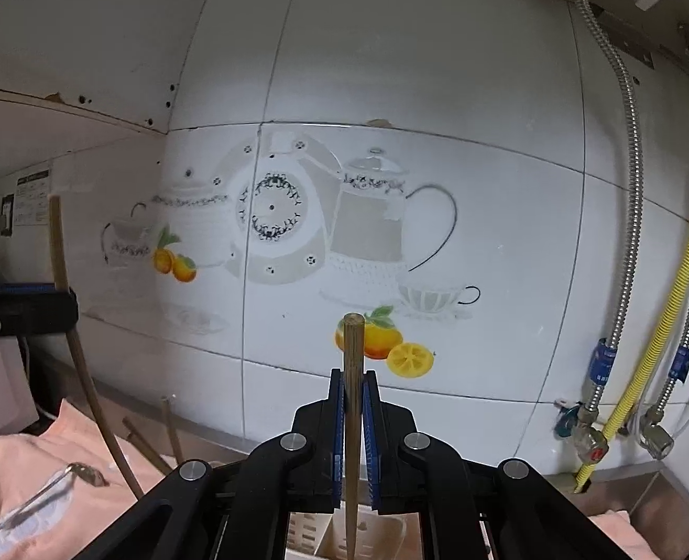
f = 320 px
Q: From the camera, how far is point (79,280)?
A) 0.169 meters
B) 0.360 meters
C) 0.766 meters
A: B
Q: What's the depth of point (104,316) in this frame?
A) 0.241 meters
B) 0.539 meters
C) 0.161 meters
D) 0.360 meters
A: D
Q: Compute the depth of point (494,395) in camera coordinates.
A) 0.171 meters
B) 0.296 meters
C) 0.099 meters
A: B
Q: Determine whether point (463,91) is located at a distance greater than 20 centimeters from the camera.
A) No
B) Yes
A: B
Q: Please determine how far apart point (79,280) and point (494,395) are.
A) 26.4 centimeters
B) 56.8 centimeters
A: B
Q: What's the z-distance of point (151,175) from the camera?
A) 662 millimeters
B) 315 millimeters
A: B
